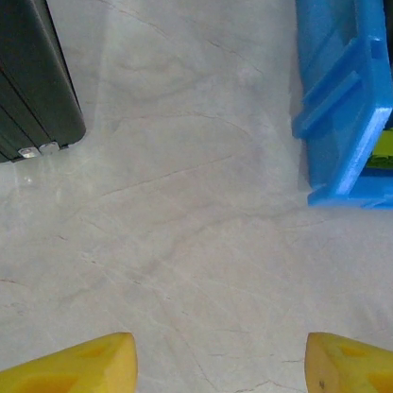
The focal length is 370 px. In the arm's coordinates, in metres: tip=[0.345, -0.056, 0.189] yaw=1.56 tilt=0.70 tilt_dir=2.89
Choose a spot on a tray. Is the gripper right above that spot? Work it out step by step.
Tray: at (346, 107)
Where the gripper would land: (170, 318)
Gap right in the picture ~ 0.094 m
Gap up in the picture ~ 0.121 m
Picture right, in the arm's axes = (cos(yaw), sin(yaw)) = (cos(1.56), sin(1.56)) = (0.011, 1.000)
Picture up, in the arm's axes = (-sin(yaw), cos(yaw)) = (-1.000, 0.011)
Move = gap right * picture right + gap up * picture up = 0.094 * (0.011, 1.000) + 0.121 * (-1.000, 0.011) = (-0.120, 0.095) m
Goal = tip + move = (0.345, -0.056) + (-0.120, 0.095) = (0.225, 0.039) m
Distance to move = sqrt((-0.120)**2 + 0.095**2) = 0.153 m
Lined up (within 0.02 m)? 0.153 >= 0.02, so no
